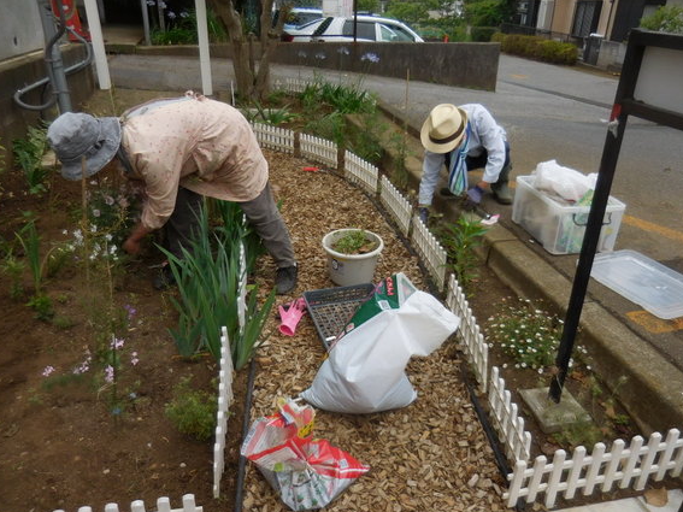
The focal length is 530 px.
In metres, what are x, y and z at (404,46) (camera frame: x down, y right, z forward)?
(-4.00, 1.20, 10.16)

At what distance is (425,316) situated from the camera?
215cm

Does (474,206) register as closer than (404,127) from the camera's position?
Yes

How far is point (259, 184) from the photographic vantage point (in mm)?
3068

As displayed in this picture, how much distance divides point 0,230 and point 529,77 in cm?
1430

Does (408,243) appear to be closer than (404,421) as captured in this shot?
No

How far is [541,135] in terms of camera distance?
6.26 meters

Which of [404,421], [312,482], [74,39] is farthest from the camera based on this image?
[74,39]

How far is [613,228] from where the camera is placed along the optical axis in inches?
130

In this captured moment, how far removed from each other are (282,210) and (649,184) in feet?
10.6

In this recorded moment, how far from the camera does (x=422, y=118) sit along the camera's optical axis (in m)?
6.57

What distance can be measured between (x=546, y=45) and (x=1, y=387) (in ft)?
71.0

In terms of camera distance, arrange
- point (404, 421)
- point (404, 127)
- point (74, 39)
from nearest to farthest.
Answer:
point (404, 421), point (404, 127), point (74, 39)

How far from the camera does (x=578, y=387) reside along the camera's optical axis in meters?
2.50

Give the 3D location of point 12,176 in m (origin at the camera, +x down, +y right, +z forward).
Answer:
(-0.63, -2.59, 4.22)

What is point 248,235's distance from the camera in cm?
333

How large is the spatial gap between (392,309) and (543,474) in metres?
0.88

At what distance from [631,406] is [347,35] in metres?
9.77

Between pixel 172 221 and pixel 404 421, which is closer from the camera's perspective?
pixel 404 421

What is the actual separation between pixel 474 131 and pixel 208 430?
9.12 feet

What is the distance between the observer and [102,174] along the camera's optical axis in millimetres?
3989

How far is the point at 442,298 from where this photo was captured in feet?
10.3

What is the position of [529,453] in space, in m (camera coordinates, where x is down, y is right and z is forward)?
(0.74, 0.70, 1.97)
